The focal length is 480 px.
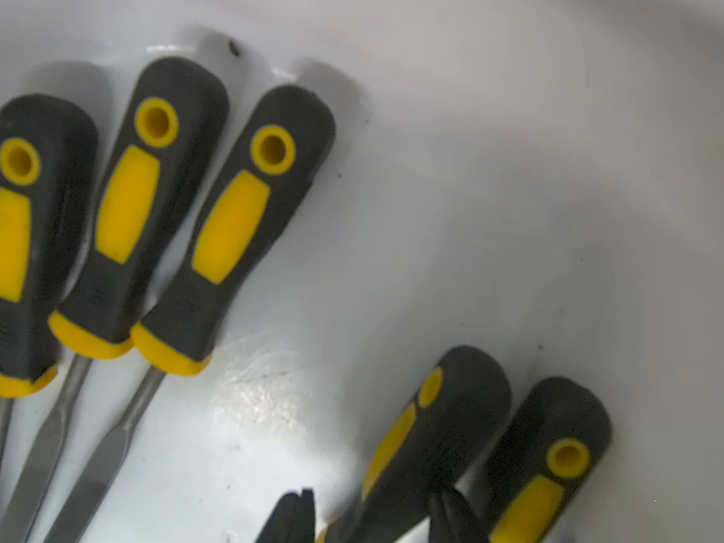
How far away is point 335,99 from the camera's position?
9.7 centimetres

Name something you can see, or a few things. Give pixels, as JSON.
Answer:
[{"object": "storage box", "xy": [663, 199]}]

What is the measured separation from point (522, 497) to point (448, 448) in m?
0.018

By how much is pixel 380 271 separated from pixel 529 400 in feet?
0.134

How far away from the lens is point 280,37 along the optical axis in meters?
0.095

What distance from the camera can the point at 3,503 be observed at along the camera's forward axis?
0.123 meters

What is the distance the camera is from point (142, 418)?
11.9cm

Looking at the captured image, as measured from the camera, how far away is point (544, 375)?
0.108 m

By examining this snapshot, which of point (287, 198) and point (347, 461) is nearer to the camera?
point (287, 198)

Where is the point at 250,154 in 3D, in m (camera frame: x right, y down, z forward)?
(-0.021, -0.021, 0.090)

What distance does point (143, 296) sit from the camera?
0.350 feet

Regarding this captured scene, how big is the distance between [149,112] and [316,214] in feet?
0.122

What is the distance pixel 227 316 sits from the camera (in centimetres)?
11.2

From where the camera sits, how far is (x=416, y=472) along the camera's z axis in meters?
0.100

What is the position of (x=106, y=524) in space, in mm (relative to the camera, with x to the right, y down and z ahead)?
(-64, 59, 126)

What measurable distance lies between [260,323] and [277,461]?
0.033m

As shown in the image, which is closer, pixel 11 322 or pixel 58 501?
pixel 11 322
